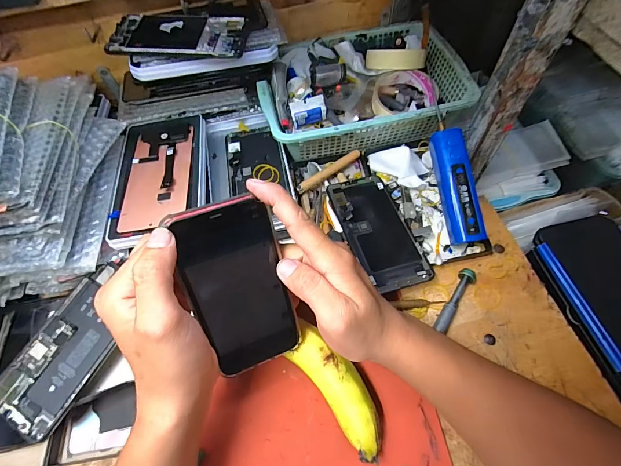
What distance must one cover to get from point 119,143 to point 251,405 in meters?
0.337

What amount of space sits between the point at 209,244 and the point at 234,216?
0.027 m

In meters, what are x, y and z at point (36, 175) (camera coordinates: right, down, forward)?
(-0.243, -0.051, 0.288)

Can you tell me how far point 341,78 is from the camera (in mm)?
452

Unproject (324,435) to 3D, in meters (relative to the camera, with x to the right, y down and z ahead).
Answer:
(0.013, 0.183, 0.294)

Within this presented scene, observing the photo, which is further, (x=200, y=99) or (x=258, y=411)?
(x=200, y=99)

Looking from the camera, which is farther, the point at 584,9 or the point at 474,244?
the point at 474,244

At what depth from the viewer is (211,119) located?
0.456 meters

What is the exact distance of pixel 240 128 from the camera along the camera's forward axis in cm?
44.4

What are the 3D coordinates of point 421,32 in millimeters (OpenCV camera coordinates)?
(163, -294, 475)

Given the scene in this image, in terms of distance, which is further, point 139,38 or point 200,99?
point 200,99

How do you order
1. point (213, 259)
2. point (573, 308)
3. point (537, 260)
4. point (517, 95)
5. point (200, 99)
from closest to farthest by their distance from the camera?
1. point (213, 259)
2. point (517, 95)
3. point (573, 308)
4. point (537, 260)
5. point (200, 99)

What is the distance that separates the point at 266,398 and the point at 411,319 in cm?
15.8

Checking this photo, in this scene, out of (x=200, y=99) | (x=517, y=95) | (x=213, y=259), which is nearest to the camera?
(x=213, y=259)

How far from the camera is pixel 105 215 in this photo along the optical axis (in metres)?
0.349

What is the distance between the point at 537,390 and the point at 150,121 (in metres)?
0.500

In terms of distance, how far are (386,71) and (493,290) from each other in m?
0.310

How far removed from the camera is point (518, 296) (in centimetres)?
34.6

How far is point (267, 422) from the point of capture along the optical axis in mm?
300

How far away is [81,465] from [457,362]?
34.4 cm

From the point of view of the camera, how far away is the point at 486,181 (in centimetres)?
53.0

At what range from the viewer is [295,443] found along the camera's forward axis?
29.1 cm

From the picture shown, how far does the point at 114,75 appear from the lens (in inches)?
18.35
